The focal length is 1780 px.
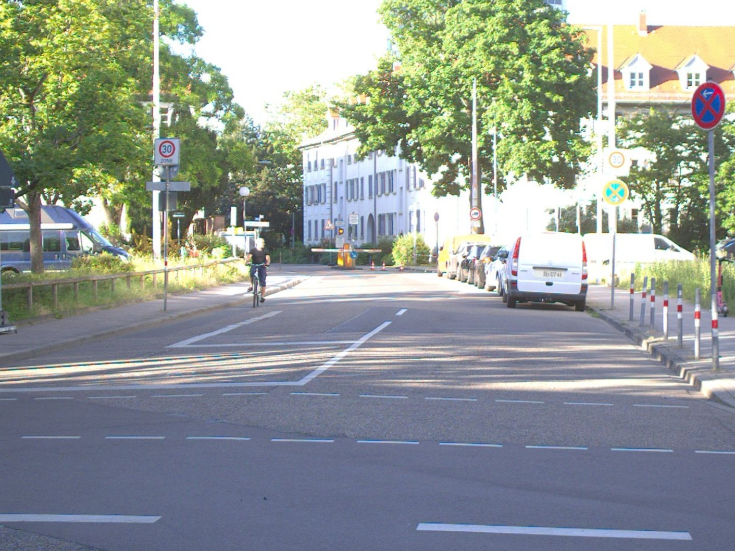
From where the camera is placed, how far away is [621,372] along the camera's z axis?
22505 mm

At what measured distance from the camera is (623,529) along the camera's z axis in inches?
393

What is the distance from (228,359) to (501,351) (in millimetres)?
4125

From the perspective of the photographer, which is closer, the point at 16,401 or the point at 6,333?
the point at 16,401

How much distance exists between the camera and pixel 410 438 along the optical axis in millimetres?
14651

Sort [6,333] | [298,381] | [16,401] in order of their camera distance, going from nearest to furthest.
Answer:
[16,401]
[298,381]
[6,333]

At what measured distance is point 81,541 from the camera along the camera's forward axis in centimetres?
934

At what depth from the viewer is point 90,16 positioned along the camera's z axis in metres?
42.1

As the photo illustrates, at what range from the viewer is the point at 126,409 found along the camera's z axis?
17.4 meters

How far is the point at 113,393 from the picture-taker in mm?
19283

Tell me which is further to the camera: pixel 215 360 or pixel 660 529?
pixel 215 360

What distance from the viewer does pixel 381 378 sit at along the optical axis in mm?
20693

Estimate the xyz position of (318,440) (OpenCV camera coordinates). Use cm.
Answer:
(-39, 132, 1433)

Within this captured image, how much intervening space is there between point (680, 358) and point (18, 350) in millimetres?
9630

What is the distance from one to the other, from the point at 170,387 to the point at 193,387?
0.27m

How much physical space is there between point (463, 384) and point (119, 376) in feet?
14.8

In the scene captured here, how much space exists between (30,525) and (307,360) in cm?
1409

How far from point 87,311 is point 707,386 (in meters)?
18.7

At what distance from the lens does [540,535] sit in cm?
971

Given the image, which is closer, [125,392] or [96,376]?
[125,392]

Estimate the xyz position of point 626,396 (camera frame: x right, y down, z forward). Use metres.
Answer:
(2.80, 1.30, 19.30)

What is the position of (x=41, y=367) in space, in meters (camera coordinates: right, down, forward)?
(-4.39, 1.23, 24.13)

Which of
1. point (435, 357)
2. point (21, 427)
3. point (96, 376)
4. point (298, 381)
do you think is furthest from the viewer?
point (435, 357)
